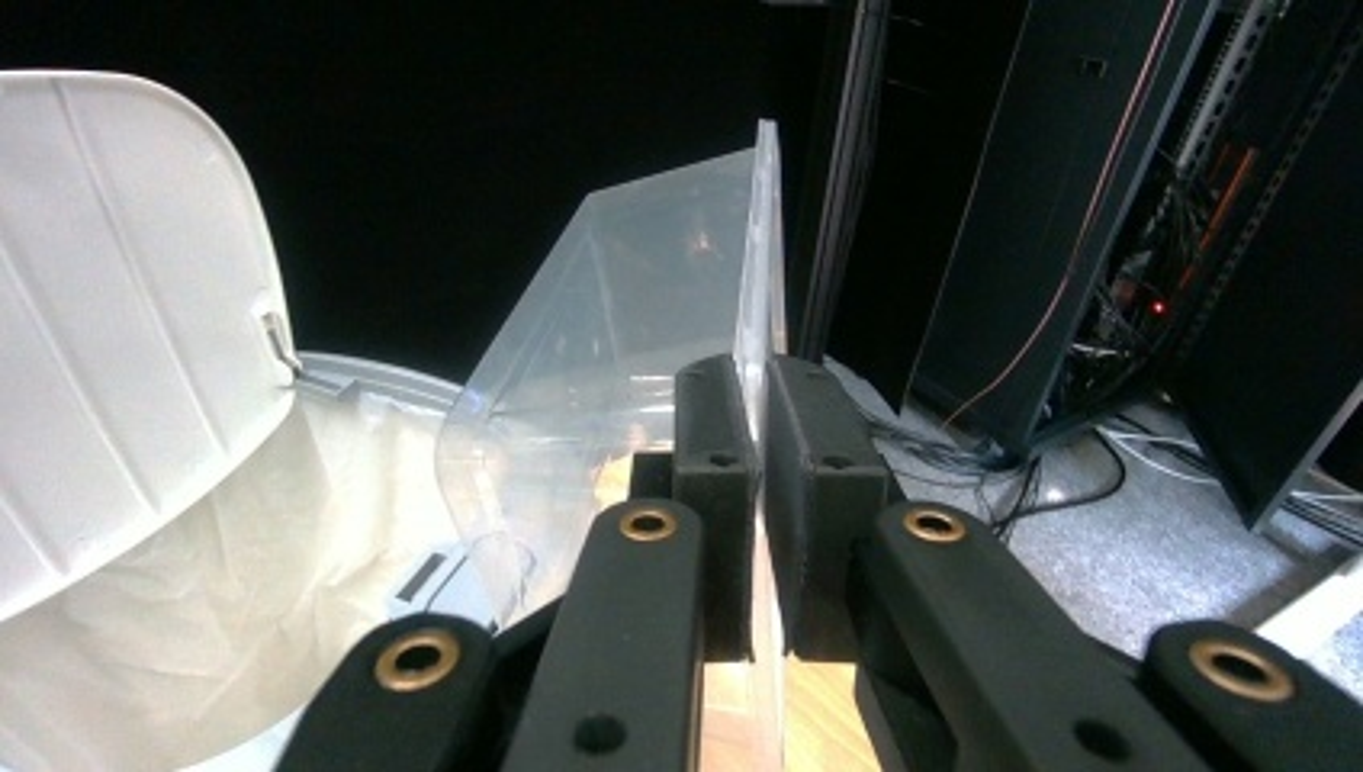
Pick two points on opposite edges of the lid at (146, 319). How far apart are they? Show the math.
Real size ≈ 16.0 cm
Edge pixels: (146, 82), (146, 535)
Size in the image = 535 - 82 = 453 px
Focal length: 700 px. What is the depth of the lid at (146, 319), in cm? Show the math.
Depth = focal length × real size / size in the image = 700 × 16.0 / 453 = 24.7 cm
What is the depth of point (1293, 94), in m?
1.443
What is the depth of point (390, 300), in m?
1.215
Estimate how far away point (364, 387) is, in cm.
30.8
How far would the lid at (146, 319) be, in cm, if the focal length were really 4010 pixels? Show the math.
Depth = focal length × real size / size in the image = 4010 × 16.0 / 453 = 141.6 cm
